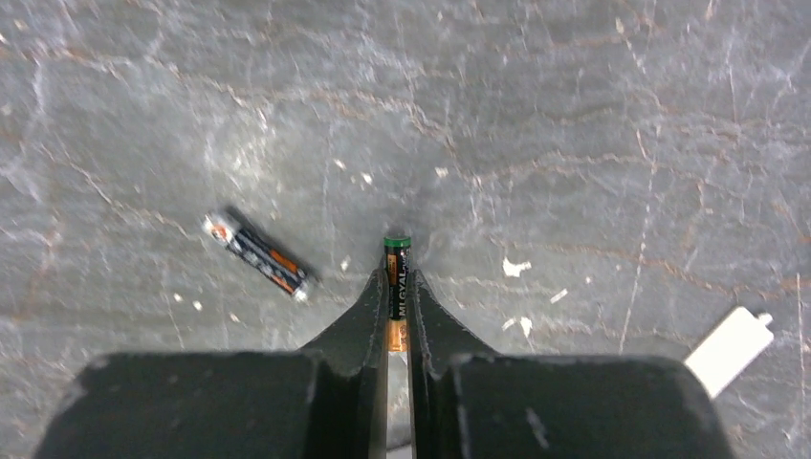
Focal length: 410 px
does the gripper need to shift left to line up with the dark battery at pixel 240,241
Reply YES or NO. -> YES
